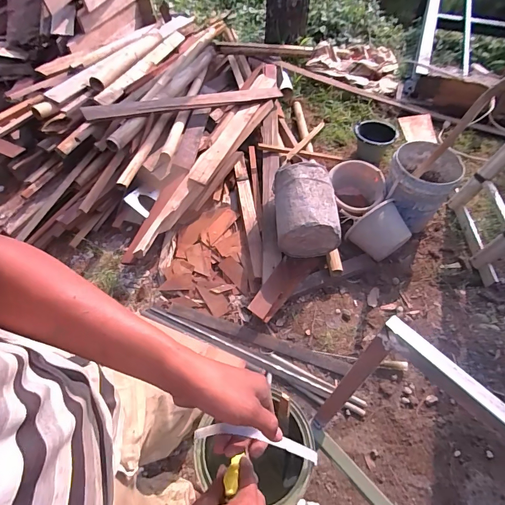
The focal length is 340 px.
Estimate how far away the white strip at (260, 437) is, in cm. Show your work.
Endpoints: (196, 430), (317, 455)
Real span: about 15.5 cm
Apparent span = sqrt((317 - 196)^2 + (455 - 430)^2) = 124 px
Distance = focal length * real span / apparent span = 340 * 15.5 / 124 = 42.5 cm
